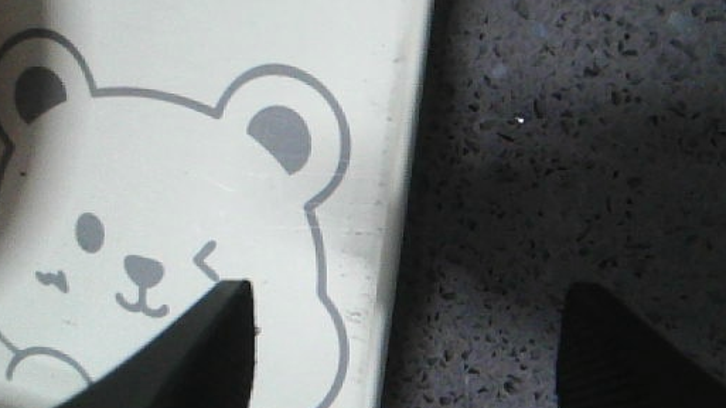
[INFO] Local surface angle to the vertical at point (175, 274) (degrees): 88
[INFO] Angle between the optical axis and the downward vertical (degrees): 26
